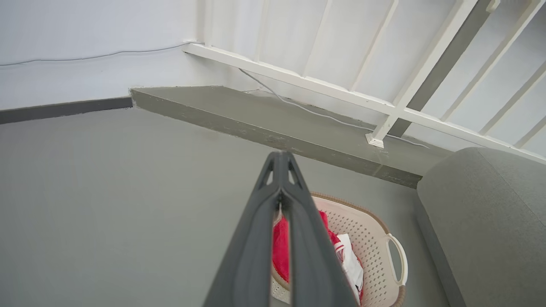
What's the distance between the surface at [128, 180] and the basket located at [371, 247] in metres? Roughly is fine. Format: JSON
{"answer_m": 0.68}
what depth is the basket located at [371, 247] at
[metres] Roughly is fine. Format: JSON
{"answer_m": 0.51}
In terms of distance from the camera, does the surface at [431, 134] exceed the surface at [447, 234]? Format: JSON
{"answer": true}
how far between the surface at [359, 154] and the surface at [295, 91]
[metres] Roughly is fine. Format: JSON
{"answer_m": 0.47}
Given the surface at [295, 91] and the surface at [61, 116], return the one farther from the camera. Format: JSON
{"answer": "surface at [295, 91]"}
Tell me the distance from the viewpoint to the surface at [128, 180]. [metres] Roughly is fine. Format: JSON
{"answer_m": 0.58}
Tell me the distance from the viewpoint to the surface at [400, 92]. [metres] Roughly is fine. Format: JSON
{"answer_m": 0.81}
